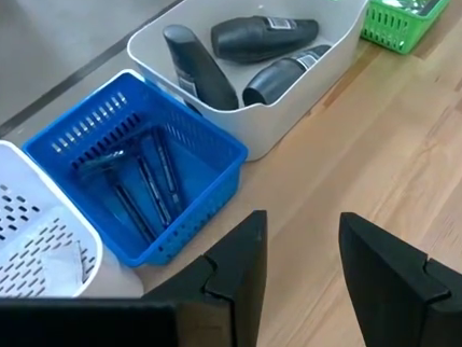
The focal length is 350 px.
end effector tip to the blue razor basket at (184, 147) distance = 9.4 inches
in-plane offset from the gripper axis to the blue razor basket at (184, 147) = 3.7 inches to the left / 1.3 inches down
